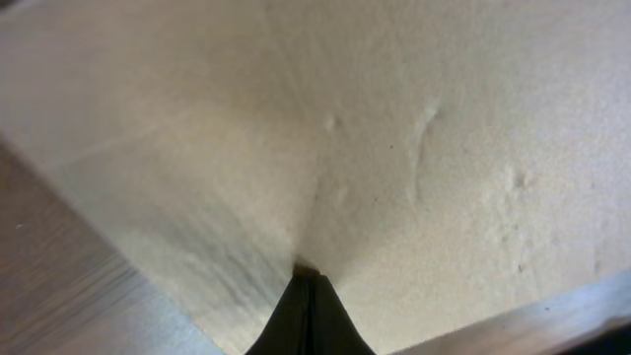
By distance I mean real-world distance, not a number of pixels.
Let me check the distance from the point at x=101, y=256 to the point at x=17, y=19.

5 in

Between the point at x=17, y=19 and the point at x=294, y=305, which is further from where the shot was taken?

the point at x=17, y=19

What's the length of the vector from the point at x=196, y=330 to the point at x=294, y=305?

8 in

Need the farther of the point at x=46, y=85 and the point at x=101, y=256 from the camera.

the point at x=101, y=256

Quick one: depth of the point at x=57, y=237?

8 in

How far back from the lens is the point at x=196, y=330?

10 in

